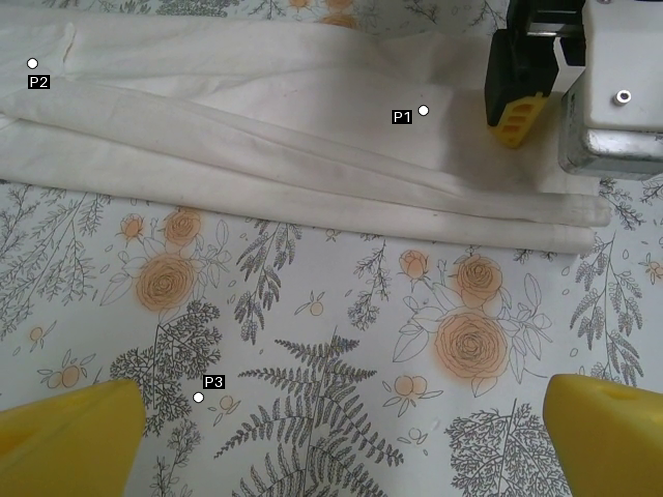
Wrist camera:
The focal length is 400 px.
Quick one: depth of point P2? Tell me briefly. Close to 15.1 inches.
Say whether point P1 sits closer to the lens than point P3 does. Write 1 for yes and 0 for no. 0
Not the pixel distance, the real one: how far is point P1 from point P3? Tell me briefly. Approximately 9.8 inches.
